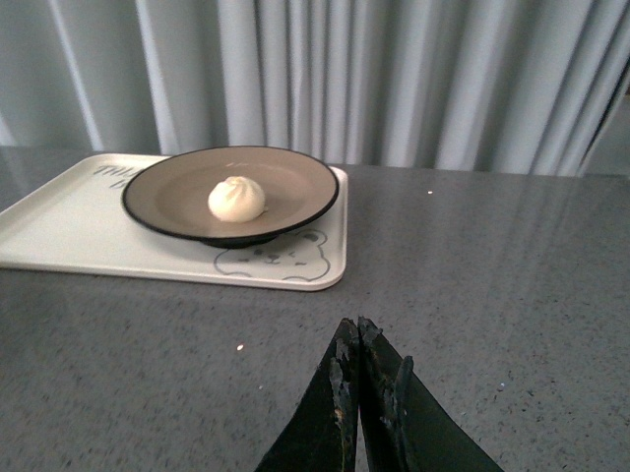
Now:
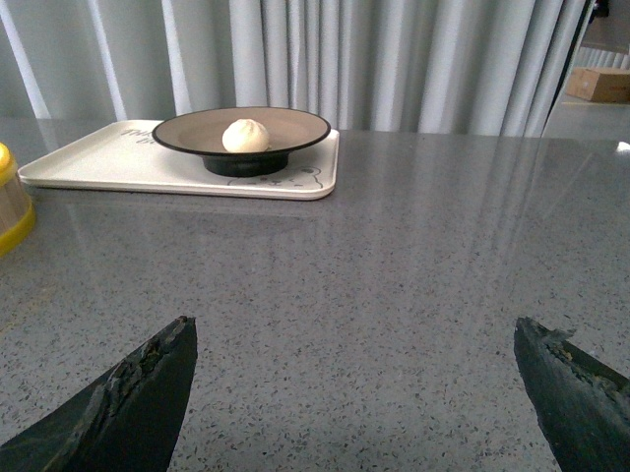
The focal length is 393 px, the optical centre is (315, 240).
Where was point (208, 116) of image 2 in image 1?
[193, 160]
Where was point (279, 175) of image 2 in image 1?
[276, 245]
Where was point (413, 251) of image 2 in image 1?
[450, 389]
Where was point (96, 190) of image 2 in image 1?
[53, 270]
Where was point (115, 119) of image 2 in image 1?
[90, 148]
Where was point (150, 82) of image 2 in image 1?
[129, 106]
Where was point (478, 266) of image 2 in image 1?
[537, 421]
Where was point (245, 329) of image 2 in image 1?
out of view
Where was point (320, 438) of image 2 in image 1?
out of view
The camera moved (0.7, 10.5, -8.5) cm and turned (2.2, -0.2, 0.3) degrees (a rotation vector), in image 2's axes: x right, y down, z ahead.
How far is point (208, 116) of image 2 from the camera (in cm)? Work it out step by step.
Same point in image 1: (193, 160)
Lens distortion: small
With the camera's turn undone = (193, 160) rotated by (-2.2, 0.2, -0.3) degrees = (195, 176)
Shift in y = 176 − 116 = 60 px
Pixels from centre = 176 − 240 = -64 px
Depth = (focal length × move down − pixels from centre × move ahead) / shift = (393 × 10.5 − (-64) × (-8.5)) / 60 = (4126.5 − 544) / 60 = 3582.5 / 60 = 59.7 cm
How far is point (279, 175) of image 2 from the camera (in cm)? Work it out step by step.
Same point in image 1: (276, 245)
Lens distortion: small
With the camera's turn undone = (276, 245) rotated by (-2.2, 0.2, -0.3) degrees = (277, 260)
Shift in y = 260 − 175 = 85 px
Pixels from centre = 260 − 240 = 20 px
Depth = (focal length × move down − pixels from centre × move ahead) / shift = (393 × 10.5 − 20 × (-8.5)) / 85 = (4126.5 − (-170)) / 85 = 4296.5 / 85 = 50.5 cm
